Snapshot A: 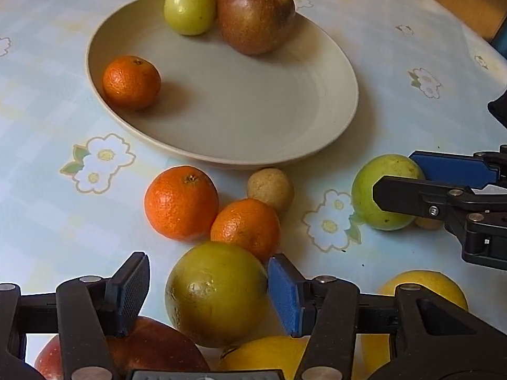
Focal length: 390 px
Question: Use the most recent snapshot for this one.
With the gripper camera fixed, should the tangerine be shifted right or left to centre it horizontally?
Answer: Right

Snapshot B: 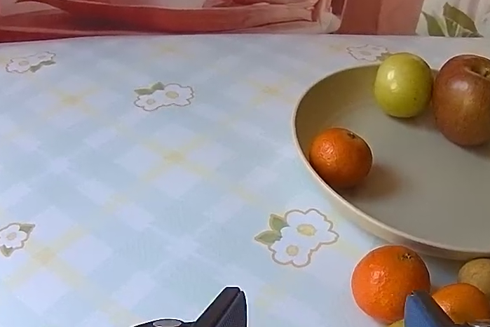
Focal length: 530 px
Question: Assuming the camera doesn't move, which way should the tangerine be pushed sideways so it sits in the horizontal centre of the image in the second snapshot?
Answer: Left

